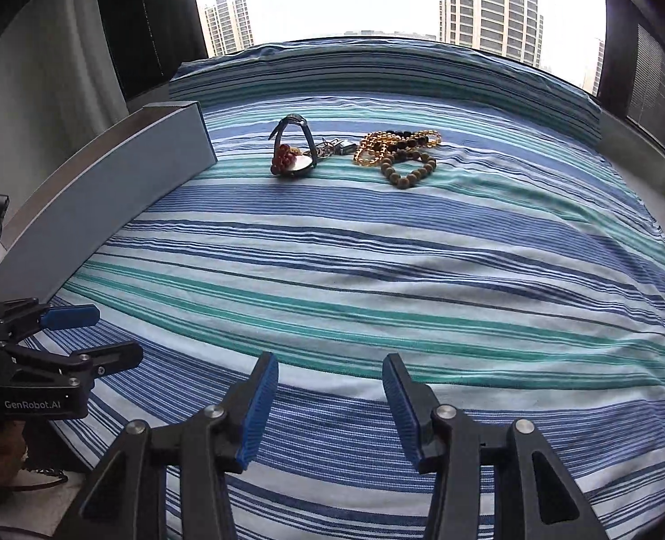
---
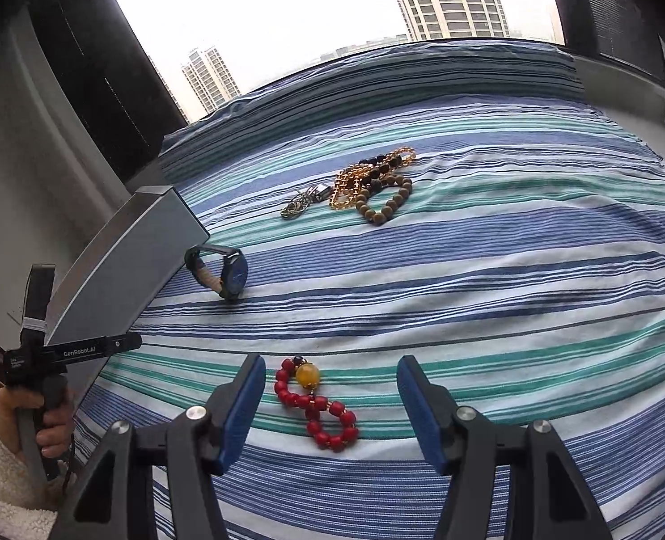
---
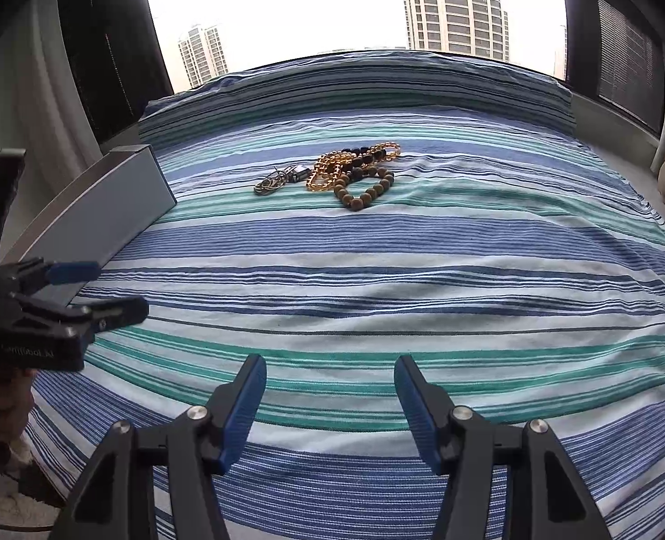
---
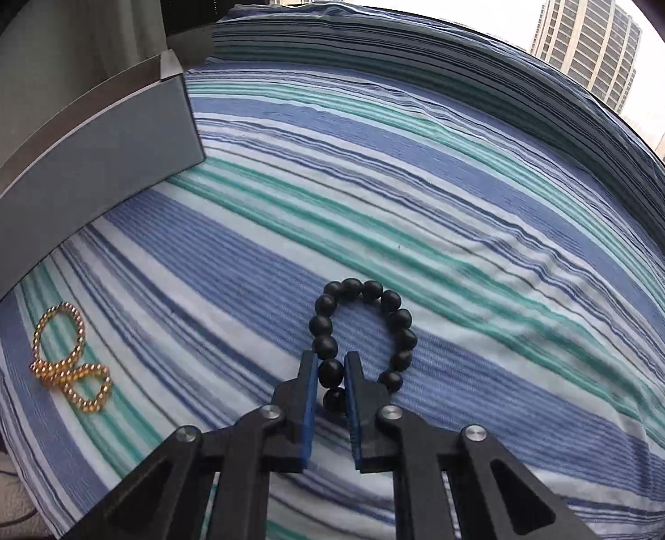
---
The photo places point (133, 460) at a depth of 10.5 cm.
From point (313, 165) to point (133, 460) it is 27.4 cm.
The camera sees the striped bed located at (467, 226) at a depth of 20.8 cm.
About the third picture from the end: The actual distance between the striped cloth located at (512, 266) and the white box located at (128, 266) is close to 42.8 cm.
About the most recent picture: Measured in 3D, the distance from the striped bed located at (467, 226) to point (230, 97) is 38.3 cm.
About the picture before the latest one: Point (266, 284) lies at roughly 20.6 cm from the camera.
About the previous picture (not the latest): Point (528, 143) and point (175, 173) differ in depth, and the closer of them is point (528, 143).
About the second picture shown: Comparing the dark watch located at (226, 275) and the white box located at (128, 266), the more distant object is the white box.
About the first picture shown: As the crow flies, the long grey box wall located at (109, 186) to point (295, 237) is 24.9 cm.
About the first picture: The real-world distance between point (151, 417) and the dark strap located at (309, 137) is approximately 29.3 cm.
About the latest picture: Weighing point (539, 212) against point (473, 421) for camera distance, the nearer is point (473, 421).
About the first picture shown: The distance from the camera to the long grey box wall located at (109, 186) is 23.8 cm.
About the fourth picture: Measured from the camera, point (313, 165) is 24.1 cm away.
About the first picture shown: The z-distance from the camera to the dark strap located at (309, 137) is 27.2 cm.
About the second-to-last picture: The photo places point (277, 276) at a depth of 20.9 cm.
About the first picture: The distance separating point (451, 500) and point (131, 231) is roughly 37.3 cm.
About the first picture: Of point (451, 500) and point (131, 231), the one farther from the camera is point (131, 231).
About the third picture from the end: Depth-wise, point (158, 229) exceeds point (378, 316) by 12.4 cm.
